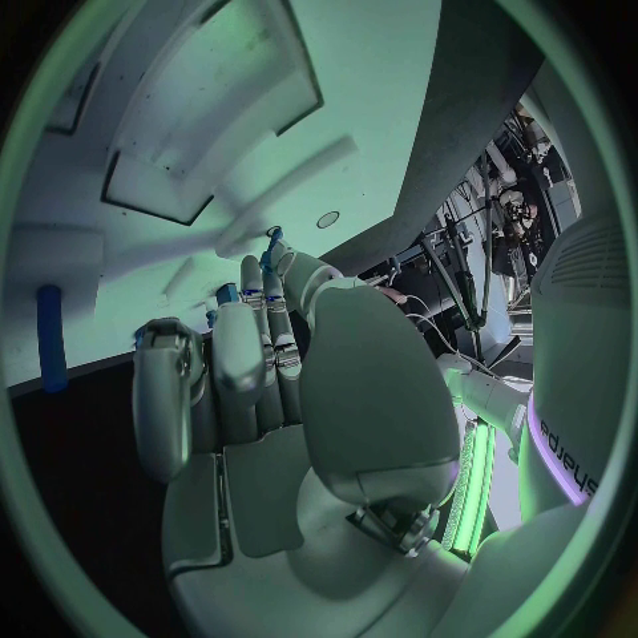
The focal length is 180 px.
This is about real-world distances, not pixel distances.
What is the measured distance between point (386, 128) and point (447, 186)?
0.204m

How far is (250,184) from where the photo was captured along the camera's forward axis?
83mm

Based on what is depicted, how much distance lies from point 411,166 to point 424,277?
64.24 inches

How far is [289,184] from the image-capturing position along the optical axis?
3.67 inches

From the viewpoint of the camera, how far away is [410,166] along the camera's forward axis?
13.3 centimetres

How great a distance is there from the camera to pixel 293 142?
0.234ft

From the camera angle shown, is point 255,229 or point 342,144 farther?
point 255,229

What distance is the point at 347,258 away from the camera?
0.363m

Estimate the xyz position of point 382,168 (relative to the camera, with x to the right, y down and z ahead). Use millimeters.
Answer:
(53, -95, 116)

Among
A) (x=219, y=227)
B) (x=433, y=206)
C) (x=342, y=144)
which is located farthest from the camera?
(x=433, y=206)

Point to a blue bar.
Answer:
[52, 336]

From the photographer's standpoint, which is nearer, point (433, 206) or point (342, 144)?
point (342, 144)

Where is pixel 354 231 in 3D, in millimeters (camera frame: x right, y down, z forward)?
(52, -92, 223)

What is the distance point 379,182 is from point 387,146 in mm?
41

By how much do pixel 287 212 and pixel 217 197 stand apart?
0.160 feet

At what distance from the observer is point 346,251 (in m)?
0.311

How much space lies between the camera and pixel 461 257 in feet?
1.763

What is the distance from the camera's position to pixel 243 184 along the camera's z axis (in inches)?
3.20
